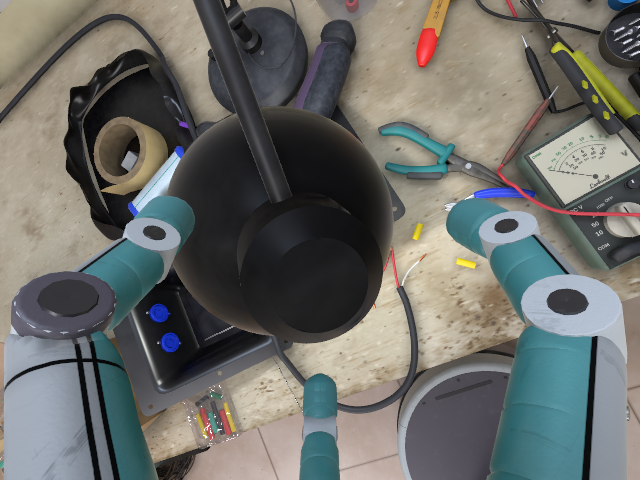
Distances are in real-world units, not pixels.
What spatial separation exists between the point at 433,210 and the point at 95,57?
67.4 cm

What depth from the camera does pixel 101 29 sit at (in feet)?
1.910

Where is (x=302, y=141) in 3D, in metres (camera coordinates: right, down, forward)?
(-0.009, -0.053, 0.168)

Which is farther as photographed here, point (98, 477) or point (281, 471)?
point (281, 471)

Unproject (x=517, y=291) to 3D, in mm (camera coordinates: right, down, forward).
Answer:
(43, 11, 68)

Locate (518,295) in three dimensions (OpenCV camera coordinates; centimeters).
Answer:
(4.3, 1.2, 6.7)

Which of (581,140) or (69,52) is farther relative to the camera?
(69,52)

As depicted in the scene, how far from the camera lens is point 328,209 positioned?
117 mm

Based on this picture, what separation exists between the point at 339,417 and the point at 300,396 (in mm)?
844

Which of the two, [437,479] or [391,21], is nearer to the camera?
[391,21]

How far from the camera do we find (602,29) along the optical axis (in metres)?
0.364

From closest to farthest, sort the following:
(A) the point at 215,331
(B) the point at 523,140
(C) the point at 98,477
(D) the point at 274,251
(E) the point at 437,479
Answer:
1. (C) the point at 98,477
2. (D) the point at 274,251
3. (B) the point at 523,140
4. (A) the point at 215,331
5. (E) the point at 437,479

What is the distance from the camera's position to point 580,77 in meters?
0.333

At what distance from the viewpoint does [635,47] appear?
1.162 feet

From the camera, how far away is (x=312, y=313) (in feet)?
0.378

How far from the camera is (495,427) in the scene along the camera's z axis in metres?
0.813

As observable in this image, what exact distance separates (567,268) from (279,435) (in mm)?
1426

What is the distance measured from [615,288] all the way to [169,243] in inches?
18.60

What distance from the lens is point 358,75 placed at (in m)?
0.444

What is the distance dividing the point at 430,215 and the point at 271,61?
31.7cm

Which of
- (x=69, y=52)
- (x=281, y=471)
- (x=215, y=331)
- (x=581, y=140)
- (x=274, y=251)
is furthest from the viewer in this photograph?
(x=281, y=471)

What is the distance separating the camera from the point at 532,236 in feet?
0.248

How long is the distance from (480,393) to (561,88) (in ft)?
2.479
